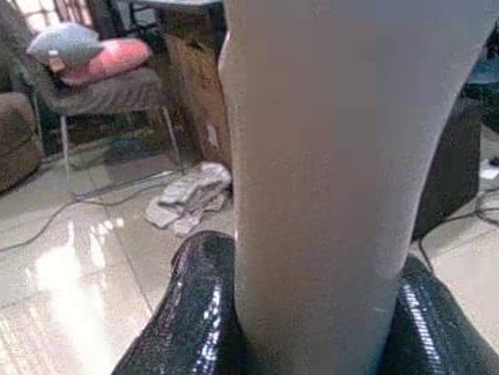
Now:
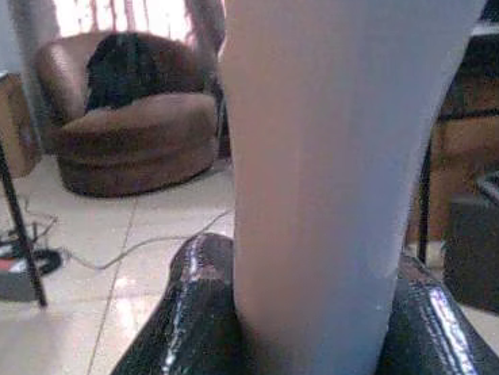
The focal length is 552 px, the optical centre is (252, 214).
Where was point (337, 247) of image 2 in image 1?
moved
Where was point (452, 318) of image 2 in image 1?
on the gripper
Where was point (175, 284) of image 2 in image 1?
on the gripper
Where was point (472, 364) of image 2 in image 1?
on the gripper
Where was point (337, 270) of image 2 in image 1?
moved
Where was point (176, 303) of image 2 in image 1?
on the gripper
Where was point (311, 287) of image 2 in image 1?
moved
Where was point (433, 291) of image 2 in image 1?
on the gripper
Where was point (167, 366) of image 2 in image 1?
on the gripper
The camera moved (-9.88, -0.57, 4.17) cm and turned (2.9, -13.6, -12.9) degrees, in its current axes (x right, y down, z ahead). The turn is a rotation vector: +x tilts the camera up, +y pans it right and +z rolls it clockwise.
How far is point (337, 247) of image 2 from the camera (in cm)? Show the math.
In image 1: it moved, so can't triangulate
Estimated depth ≈ 5.8 cm
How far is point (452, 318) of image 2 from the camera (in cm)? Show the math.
In image 1: it moves with the camera, so can't triangulate
Estimated depth ≈ 7.1 cm
